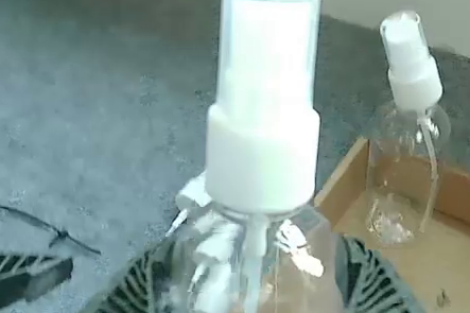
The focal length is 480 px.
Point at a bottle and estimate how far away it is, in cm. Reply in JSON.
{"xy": [410, 135], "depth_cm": 23.9}
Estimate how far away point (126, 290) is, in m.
0.095
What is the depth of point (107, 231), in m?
0.320
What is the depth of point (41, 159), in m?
0.370
